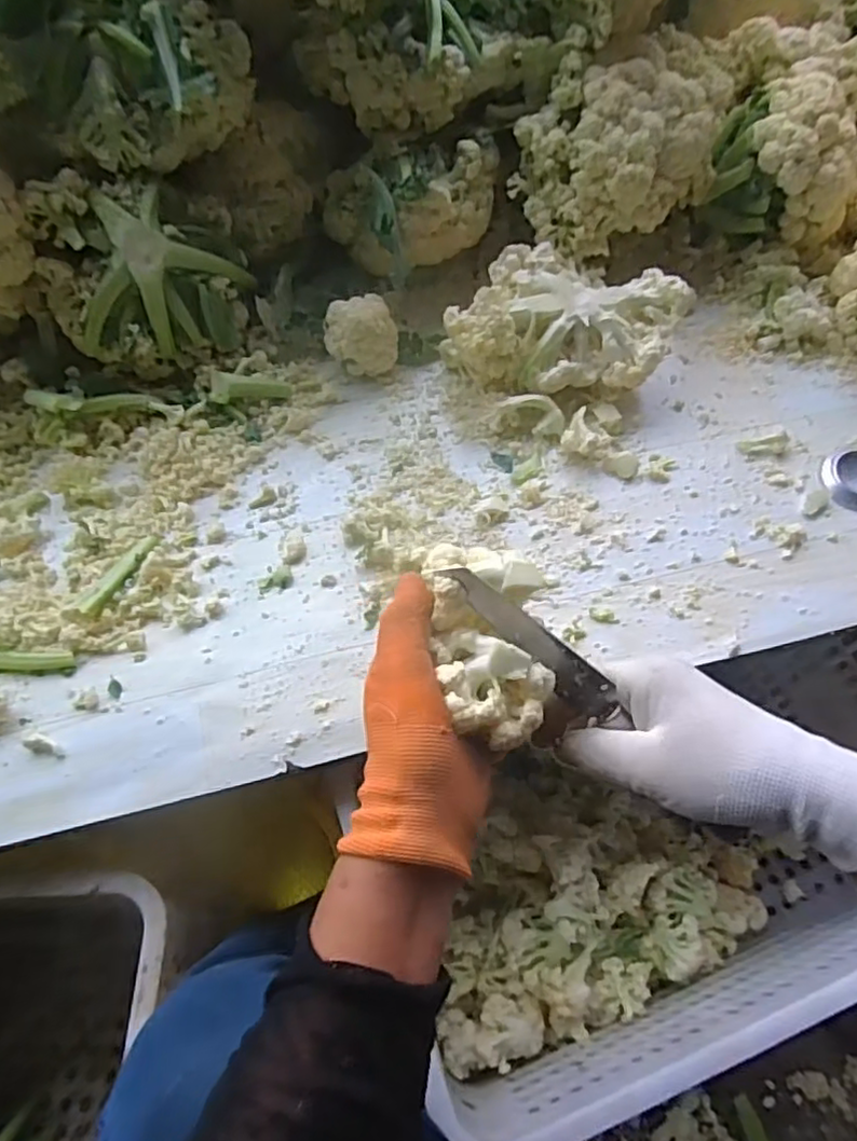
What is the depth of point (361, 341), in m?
0.610
